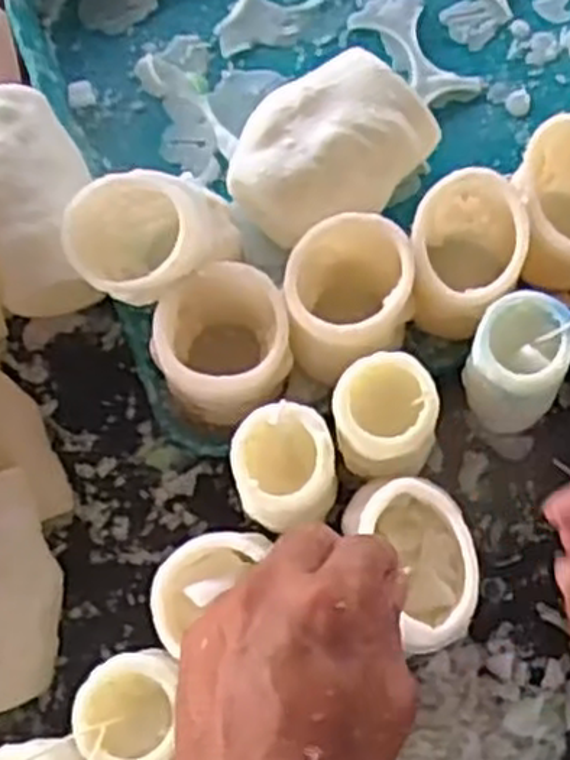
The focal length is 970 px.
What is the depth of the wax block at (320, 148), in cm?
57.4
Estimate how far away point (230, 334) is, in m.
0.485
